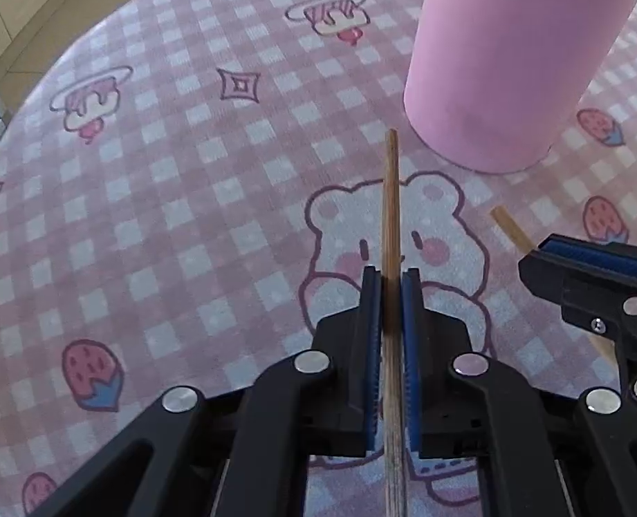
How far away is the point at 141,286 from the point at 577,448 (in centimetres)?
15.3

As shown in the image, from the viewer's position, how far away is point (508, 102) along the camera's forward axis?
14.1 cm

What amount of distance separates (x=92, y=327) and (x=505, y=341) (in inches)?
6.29

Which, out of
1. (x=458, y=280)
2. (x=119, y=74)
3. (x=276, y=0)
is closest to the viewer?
(x=458, y=280)

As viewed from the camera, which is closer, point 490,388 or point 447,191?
point 490,388

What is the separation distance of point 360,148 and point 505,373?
13.3 cm

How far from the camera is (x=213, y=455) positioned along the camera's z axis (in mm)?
75

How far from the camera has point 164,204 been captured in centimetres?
17.5

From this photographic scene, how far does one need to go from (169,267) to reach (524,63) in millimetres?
153

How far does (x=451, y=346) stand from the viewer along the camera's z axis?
0.091 m

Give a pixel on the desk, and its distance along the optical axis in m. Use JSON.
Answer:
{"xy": [168, 177], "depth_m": 0.180}

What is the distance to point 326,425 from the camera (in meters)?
0.076

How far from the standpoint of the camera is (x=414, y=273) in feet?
0.380

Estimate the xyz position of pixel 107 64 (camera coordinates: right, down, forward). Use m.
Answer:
(-0.130, -0.105, 0.212)

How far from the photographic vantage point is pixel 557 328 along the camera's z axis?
0.150 meters

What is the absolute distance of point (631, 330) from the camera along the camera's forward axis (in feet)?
0.277

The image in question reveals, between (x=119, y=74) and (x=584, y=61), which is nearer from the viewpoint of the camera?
(x=584, y=61)

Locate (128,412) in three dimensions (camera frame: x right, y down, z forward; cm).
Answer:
(-7.1, 6.0, 14.1)

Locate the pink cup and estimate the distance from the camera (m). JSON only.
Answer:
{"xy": [517, 53], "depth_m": 0.119}
